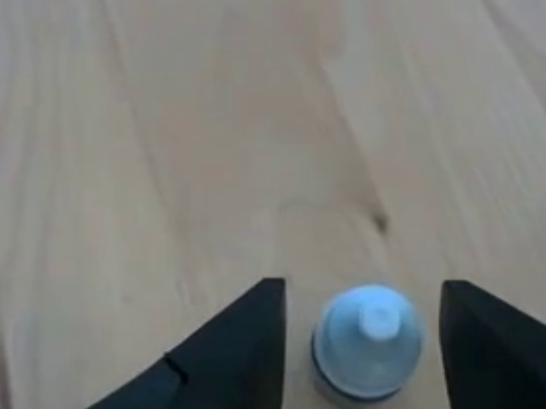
Q1. Estimate the camera's range to pixel column 475, row 352.
A1. Approx. 8.7 centimetres

Q2. What's nearer the camera in this picture, pixel column 545, row 358 or pixel column 151, row 292?
A2. Pixel column 545, row 358

Q3. Do you think pixel column 66, row 312 or pixel column 20, row 46 is closer to the camera?
A3. Pixel column 66, row 312

Q4. So is pixel column 211, row 362 further from the camera than 20 centimetres, would you say?
A4. No

Q5. Quick check: how far is pixel column 211, row 362 from pixel column 378, row 247?
A5. Approx. 7.7 centimetres

Q6. In the actual world, pixel column 545, row 358 is how far from pixel column 475, row 352?
A6. Approx. 1.4 centimetres

Q7. how far apart pixel column 20, row 46 and pixel column 151, row 292
A7. Approx. 7.5 centimetres

